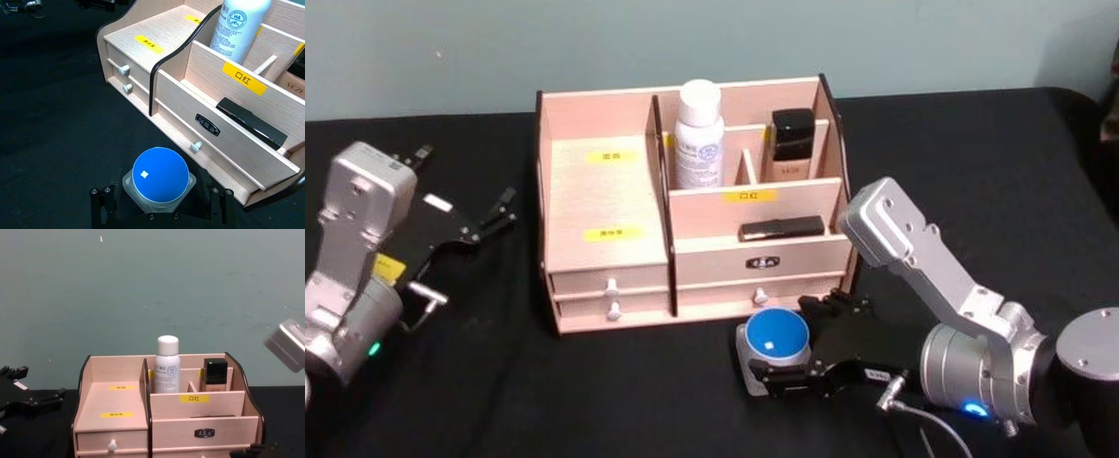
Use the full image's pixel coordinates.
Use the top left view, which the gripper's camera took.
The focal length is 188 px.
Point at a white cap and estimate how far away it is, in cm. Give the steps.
Pixel: (240, 24)
Endpoints: (219, 14), (257, 33)
Apparent size = sqrt((257 - 219)^2 + (33 - 14)^2) = 42 px
Actual size ≈ 4.4 cm
Distance = focal length * actual size / apparent size = 188 * 4.4 / 42 = 19.7 cm
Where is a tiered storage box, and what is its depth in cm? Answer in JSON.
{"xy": [157, 81], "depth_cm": 22.2}
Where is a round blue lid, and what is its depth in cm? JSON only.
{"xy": [159, 176], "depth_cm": 17.8}
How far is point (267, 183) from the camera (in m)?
0.175
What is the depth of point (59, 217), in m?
0.201
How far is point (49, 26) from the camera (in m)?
0.435
